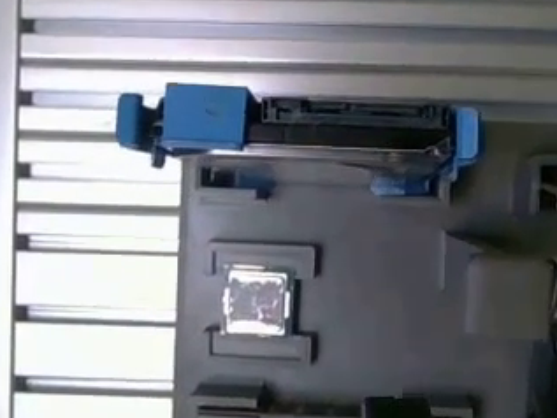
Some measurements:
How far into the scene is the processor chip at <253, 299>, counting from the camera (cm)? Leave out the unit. 36.3
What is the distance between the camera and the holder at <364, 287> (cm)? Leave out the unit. 36.8
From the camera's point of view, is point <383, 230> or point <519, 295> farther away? point <383, 230>
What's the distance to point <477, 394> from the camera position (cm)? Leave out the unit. 36.3
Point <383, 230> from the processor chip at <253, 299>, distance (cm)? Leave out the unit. 7.7
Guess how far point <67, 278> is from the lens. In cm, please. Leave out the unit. 39.4
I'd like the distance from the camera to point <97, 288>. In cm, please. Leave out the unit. 39.3
